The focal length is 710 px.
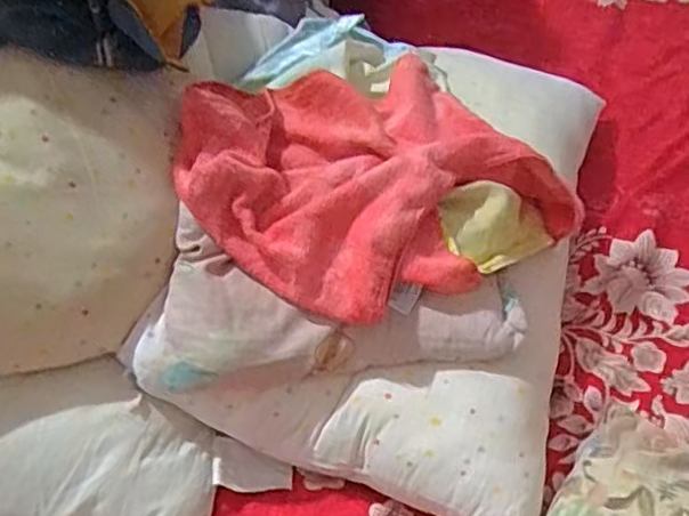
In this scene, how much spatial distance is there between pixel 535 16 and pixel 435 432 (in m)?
0.854

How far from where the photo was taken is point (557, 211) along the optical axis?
711 millimetres

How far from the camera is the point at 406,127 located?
28.00 inches

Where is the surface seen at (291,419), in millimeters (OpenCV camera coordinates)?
(-48, 145, 634)

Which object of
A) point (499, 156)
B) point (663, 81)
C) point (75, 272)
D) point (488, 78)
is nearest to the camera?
point (75, 272)

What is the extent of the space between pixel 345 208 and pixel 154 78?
212 millimetres

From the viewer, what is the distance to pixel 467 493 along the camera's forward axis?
0.590 meters

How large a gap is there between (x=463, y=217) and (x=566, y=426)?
228mm

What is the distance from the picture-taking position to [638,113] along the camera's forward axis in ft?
3.319

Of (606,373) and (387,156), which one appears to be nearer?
(387,156)

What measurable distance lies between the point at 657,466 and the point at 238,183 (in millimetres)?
430

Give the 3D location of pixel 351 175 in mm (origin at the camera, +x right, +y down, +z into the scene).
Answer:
(7, -74, 637)

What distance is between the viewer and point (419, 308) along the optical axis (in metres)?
0.629

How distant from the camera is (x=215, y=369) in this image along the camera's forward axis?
605 millimetres

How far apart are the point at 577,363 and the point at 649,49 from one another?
0.632 m

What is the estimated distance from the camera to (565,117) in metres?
0.872

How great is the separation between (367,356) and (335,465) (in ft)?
0.337

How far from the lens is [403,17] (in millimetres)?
1191

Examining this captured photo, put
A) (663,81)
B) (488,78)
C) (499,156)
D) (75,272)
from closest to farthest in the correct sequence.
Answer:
(75,272), (499,156), (488,78), (663,81)

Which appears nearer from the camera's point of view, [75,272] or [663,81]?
[75,272]

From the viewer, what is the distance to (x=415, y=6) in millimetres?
1219

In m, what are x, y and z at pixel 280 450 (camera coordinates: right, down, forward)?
(-0.059, 0.174, 0.642)

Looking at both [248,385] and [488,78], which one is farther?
[488,78]
